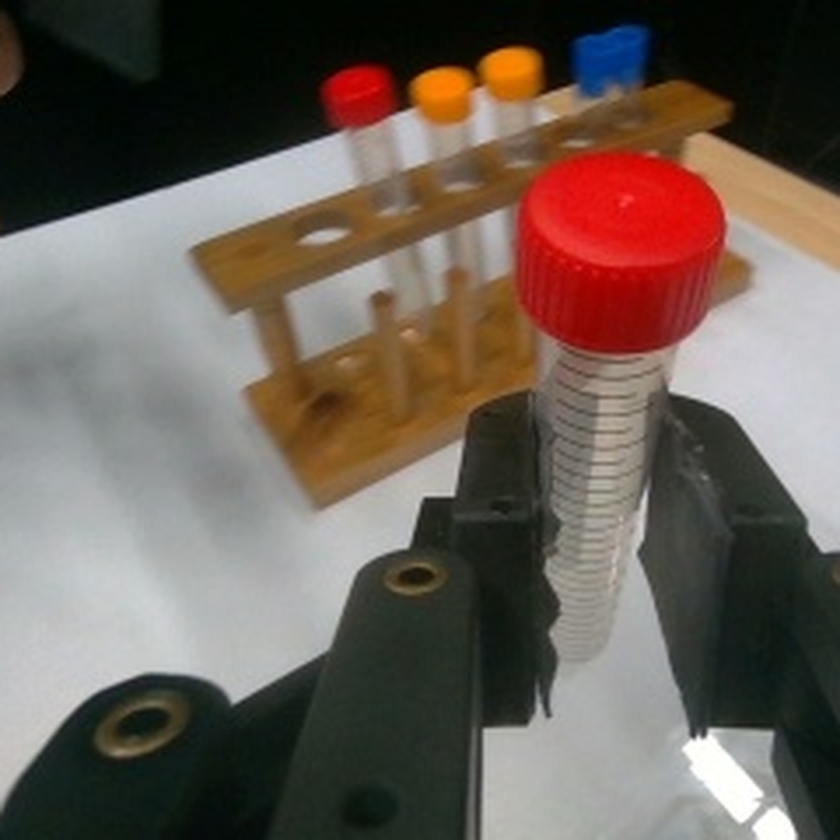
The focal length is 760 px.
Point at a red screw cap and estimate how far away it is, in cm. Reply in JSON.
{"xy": [621, 222], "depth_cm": 6.1}
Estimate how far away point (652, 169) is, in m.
0.066
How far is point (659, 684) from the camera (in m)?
0.242
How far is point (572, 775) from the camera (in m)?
0.223
